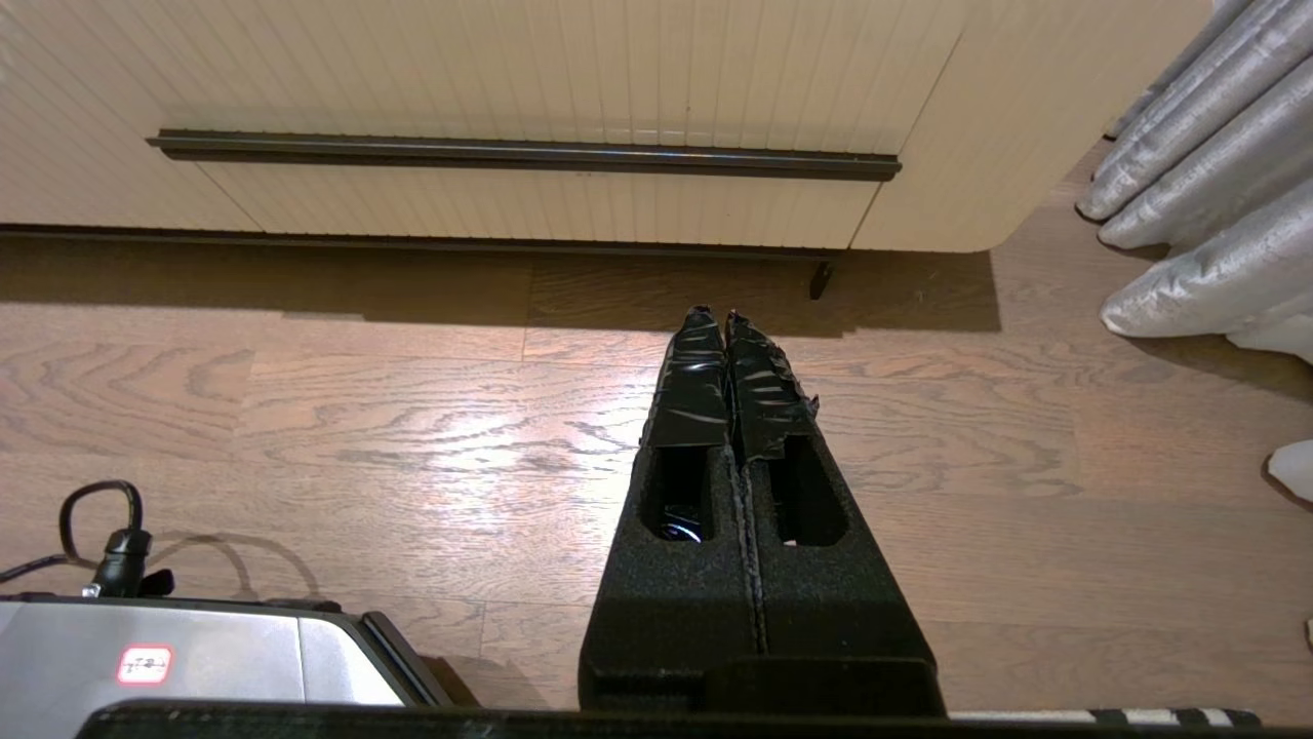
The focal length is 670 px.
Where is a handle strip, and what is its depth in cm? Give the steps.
Position in the image: (524, 155)
Edges: (149, 144), (900, 166)
Span in the image = √((900 - 149)² + (166 - 144)²) = 751 px
Real span ≈ 60.0 cm
Distance from the camera = focal length · real span / span in the image = 670 · 60.0 / 751 = 53.5 cm
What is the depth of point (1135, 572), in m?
0.676
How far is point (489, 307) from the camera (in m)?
0.779
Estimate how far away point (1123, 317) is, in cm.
74.5
